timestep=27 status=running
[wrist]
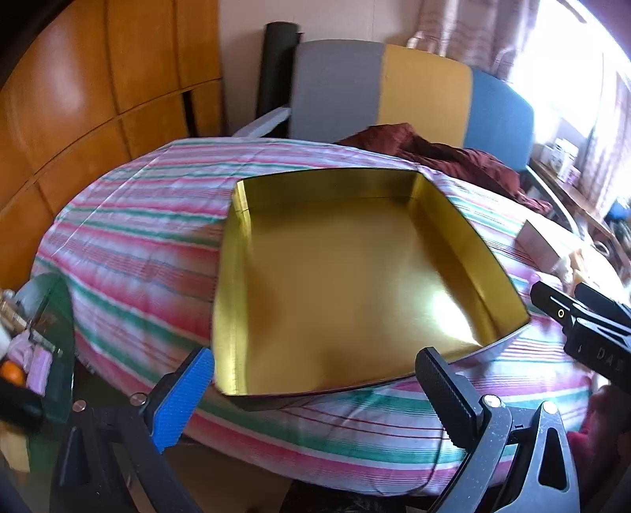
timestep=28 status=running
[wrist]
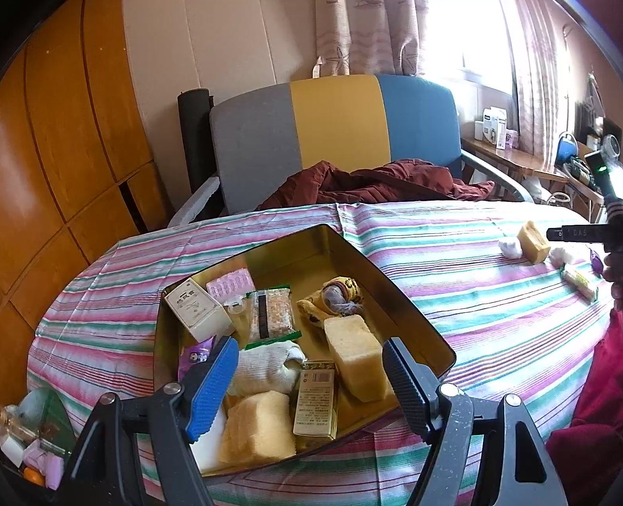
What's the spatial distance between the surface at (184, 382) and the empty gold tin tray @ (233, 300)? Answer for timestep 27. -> 0.14 meters
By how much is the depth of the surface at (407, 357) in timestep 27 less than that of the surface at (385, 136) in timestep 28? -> 0.70 meters
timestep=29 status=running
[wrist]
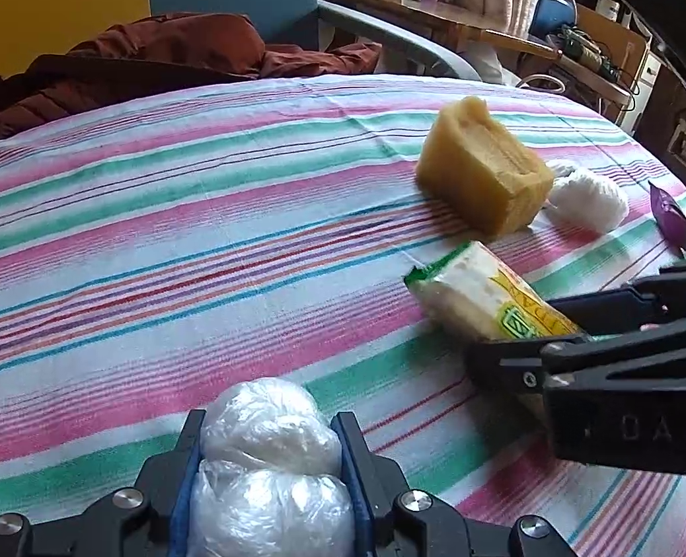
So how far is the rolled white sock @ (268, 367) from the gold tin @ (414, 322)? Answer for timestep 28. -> 0.15 meters
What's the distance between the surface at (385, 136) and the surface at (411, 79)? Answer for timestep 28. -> 0.34 meters
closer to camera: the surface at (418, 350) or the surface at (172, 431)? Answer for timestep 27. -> the surface at (172, 431)
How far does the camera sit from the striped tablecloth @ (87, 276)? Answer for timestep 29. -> 0.15 meters
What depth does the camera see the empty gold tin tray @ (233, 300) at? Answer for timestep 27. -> 0.22 meters
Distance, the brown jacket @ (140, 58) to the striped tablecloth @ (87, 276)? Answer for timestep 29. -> 0.33 meters
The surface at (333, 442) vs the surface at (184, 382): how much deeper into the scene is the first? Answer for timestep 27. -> 0.07 meters
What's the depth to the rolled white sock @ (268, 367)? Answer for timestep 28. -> 0.19 meters
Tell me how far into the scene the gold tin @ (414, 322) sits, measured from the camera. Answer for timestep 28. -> 0.22 meters
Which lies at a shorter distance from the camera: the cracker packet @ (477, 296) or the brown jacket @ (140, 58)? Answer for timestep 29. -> the cracker packet
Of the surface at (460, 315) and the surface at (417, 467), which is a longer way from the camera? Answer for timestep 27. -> the surface at (460, 315)
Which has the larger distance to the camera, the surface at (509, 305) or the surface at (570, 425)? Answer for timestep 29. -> the surface at (509, 305)
